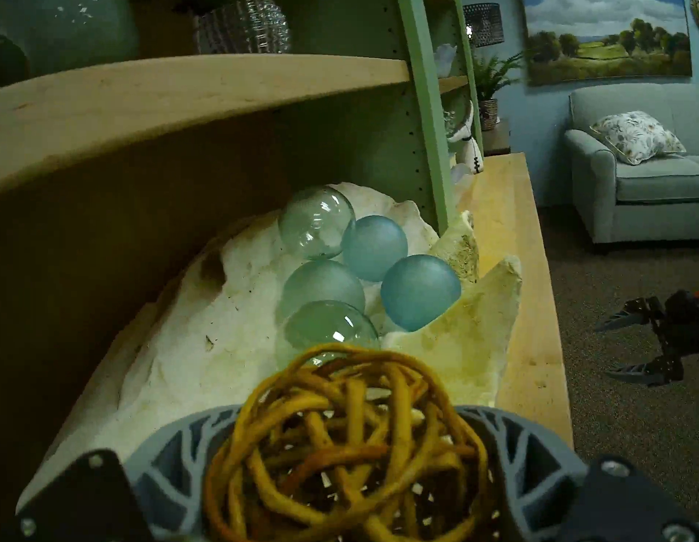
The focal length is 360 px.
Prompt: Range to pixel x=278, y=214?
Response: approximately 19.4 inches

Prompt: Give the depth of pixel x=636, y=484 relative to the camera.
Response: approximately 2.3 inches

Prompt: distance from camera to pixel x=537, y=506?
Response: approximately 2.5 inches

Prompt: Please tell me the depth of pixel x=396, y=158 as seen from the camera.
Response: approximately 24.2 inches

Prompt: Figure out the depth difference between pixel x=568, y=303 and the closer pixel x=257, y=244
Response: approximately 48.1 inches

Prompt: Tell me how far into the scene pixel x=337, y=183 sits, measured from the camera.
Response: approximately 26.1 inches

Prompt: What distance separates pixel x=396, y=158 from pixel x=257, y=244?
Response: approximately 11.9 inches

